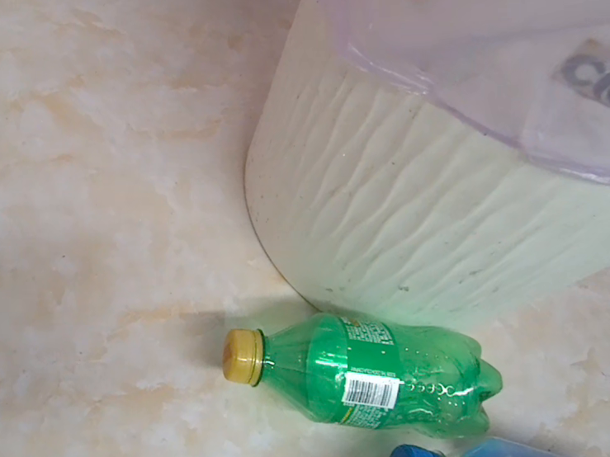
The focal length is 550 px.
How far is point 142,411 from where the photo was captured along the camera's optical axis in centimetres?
32.4

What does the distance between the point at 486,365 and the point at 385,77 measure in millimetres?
198

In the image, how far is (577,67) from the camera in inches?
8.59

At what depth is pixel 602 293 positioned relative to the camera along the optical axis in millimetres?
518

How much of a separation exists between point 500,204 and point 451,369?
120mm

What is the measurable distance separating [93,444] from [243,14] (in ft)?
1.266

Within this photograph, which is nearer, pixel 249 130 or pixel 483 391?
pixel 483 391

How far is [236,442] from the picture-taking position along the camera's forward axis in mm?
341

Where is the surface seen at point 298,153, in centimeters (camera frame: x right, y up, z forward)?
(-0.8, 4.1, 34.1)

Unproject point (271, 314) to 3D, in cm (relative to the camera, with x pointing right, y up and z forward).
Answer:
(-2.7, -5.6, 39.3)

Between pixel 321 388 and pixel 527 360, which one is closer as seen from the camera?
pixel 321 388

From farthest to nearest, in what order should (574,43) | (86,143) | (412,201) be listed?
1. (86,143)
2. (412,201)
3. (574,43)

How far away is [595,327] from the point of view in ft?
1.630

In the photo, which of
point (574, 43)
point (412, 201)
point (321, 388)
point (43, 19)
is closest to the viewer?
point (574, 43)

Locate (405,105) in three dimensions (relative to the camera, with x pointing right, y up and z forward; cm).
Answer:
(3.9, 4.9, 26.4)

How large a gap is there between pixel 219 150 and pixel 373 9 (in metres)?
0.232

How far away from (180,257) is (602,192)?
0.237 meters

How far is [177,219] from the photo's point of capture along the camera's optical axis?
40.0 cm

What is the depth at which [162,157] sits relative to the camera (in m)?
0.420

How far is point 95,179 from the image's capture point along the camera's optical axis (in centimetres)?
38.7

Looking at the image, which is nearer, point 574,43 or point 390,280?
point 574,43

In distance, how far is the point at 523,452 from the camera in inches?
14.21

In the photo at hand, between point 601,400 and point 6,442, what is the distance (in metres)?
0.411
